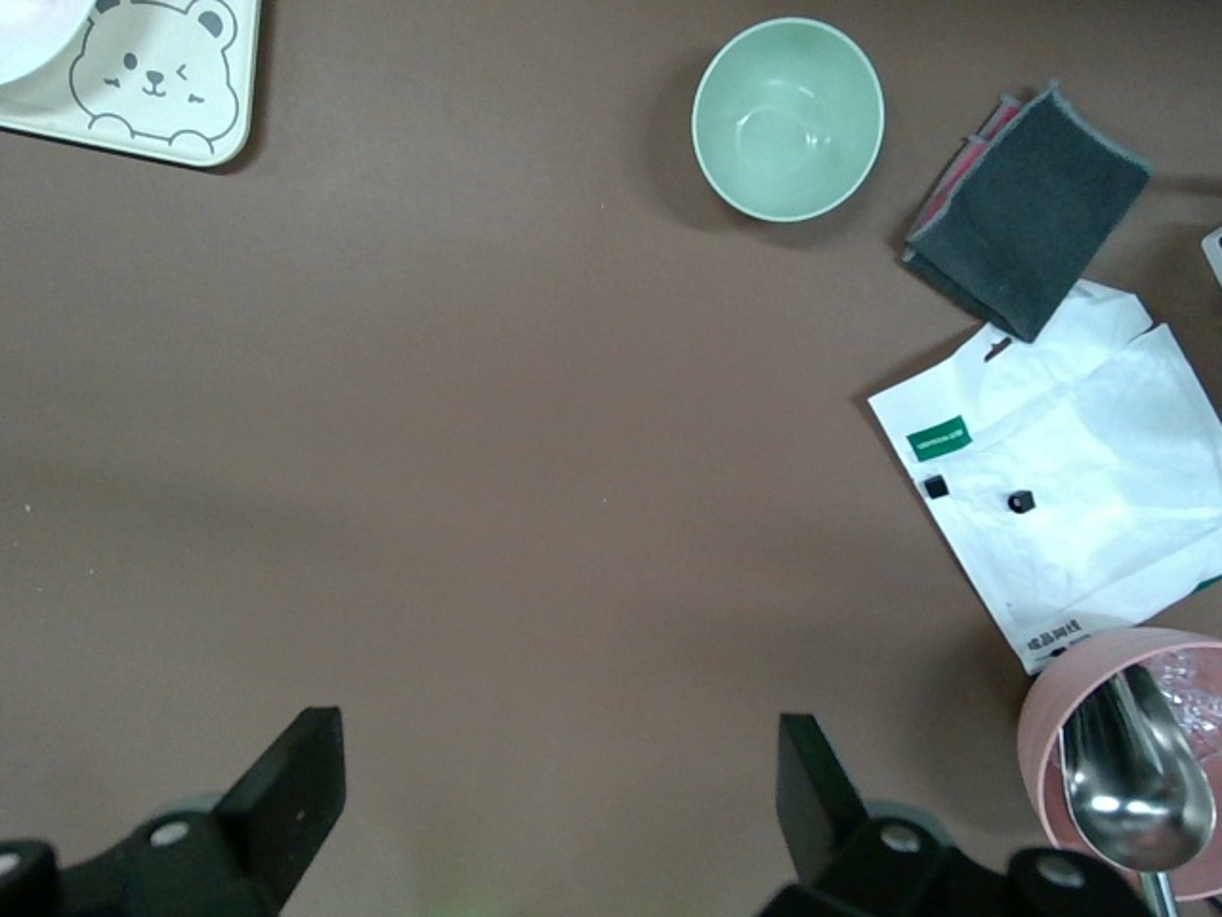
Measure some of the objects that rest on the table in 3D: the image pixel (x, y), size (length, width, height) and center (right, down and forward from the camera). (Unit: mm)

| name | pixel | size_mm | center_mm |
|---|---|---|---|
| green bowl | [787, 119] | [120, 114, 46] | [115, -221, 492] |

